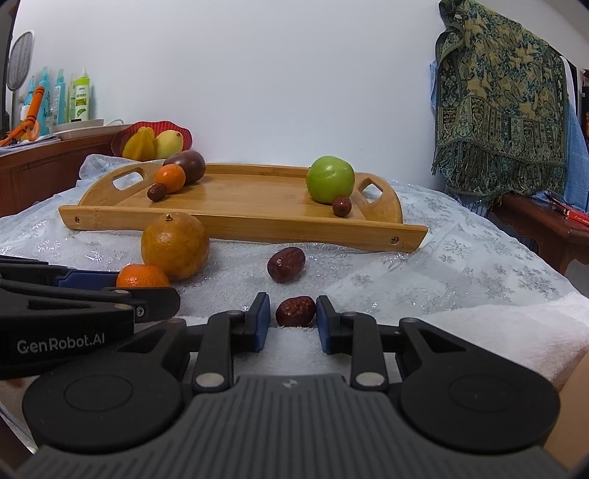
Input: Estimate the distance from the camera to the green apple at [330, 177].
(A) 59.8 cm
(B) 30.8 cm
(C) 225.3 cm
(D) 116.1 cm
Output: B
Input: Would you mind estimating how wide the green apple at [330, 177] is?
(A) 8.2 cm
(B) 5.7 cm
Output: B
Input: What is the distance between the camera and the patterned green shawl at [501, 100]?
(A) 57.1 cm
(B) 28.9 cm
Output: A
